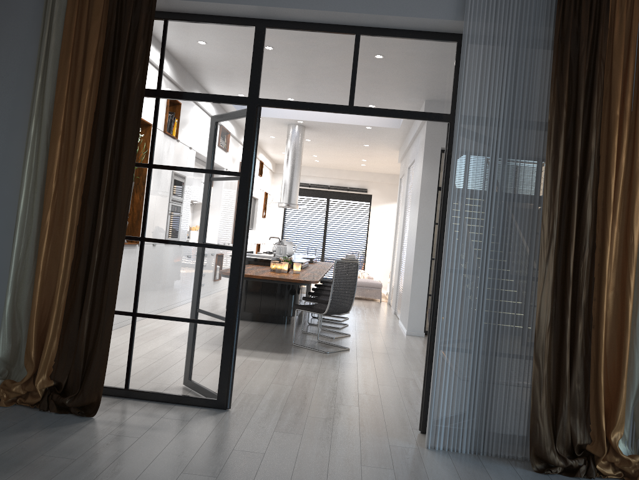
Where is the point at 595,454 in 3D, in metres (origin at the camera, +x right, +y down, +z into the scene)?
(1.61, 1.33, 3.23)

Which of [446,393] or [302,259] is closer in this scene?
[446,393]

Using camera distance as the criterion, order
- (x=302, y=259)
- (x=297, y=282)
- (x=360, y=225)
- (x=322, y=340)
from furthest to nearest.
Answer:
(x=360, y=225) → (x=302, y=259) → (x=322, y=340) → (x=297, y=282)

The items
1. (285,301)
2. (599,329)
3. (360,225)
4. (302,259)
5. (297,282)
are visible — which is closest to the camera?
(599,329)

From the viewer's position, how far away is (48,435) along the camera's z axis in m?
3.04

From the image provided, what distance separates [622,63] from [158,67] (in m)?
3.03

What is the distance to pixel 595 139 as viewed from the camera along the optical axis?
3378 mm

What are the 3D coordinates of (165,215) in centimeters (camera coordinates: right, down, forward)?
(-107, -7, 385)

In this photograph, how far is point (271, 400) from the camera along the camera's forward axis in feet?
13.5

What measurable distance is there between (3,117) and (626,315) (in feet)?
13.7

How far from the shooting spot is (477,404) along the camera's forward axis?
11.3 ft

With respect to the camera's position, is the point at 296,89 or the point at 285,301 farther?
the point at 285,301

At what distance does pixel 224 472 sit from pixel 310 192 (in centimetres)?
1393

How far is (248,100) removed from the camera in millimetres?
3830

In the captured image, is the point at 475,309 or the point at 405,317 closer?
the point at 475,309

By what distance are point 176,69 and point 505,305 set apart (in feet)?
8.91

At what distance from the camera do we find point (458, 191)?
3.49 meters

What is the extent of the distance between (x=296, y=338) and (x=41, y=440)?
12.9 feet

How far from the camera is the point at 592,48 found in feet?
11.3

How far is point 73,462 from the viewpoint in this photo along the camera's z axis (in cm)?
274

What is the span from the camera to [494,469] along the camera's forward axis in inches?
126

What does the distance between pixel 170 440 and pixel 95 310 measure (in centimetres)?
96

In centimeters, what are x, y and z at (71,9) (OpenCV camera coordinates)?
(-164, -142, 365)
